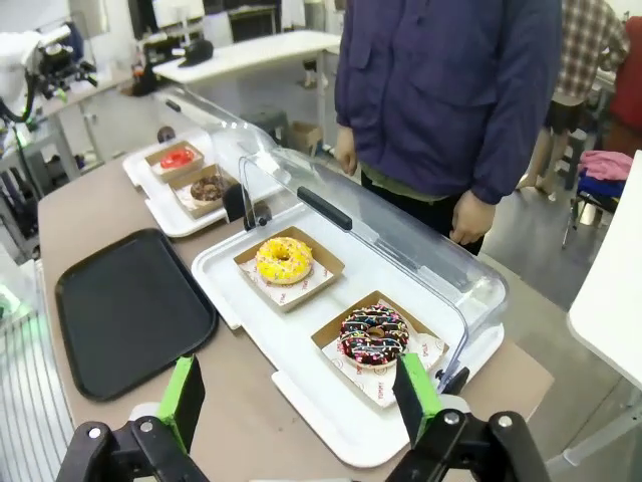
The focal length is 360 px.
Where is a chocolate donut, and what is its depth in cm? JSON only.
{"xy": [375, 335], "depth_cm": 47.1}
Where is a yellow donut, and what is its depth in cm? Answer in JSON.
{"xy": [284, 258], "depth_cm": 60.6}
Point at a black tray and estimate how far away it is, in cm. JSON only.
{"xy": [134, 311], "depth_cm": 56.1}
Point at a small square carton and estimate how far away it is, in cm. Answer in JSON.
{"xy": [166, 176], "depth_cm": 84.3}
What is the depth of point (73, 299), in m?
0.582
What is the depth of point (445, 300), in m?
0.326
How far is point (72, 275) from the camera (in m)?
0.630
